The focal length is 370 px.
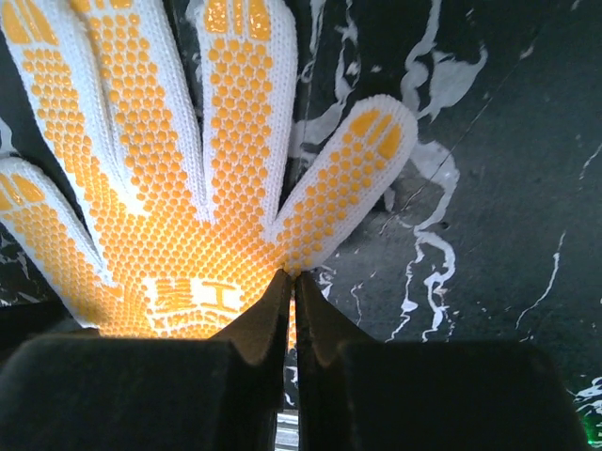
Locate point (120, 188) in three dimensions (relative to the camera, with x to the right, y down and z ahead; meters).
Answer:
(-0.069, -0.016, 0.140)

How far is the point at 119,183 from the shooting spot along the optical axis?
139mm

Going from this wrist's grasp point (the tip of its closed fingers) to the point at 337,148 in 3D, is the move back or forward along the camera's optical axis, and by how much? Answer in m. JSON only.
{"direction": "back", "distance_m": 0.028}

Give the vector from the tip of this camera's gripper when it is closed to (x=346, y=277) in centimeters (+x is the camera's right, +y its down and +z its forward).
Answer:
(2.2, 0.2, 1.4)

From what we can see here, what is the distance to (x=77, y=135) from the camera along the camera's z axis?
12.9 centimetres

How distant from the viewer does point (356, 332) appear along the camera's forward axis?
0.084 meters

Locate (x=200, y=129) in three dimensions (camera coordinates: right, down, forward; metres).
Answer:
(-0.035, -0.035, 0.129)

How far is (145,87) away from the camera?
120 millimetres

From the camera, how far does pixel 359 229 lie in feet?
0.487

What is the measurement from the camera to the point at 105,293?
0.177 m

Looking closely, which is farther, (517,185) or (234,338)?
(517,185)

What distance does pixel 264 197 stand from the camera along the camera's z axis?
5.31 inches

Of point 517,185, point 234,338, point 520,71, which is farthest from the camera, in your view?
point 517,185

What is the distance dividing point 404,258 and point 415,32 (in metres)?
0.085

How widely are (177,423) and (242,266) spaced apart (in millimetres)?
127

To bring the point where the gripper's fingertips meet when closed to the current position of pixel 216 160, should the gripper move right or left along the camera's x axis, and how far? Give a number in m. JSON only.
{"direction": "left", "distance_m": 0.027}

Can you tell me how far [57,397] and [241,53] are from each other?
0.342ft

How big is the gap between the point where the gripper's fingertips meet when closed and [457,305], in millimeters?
76

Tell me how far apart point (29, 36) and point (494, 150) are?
154mm

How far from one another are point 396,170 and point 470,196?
34 millimetres

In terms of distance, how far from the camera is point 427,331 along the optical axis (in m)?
0.177

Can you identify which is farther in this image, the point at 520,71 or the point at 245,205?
the point at 245,205

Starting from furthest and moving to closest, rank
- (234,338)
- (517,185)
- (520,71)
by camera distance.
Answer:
(517,185), (520,71), (234,338)

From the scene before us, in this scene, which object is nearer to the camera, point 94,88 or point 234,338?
point 234,338

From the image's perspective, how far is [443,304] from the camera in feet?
0.544

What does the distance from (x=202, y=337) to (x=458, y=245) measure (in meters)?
0.127

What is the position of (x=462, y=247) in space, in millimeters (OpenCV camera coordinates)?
(64, 7, 147)
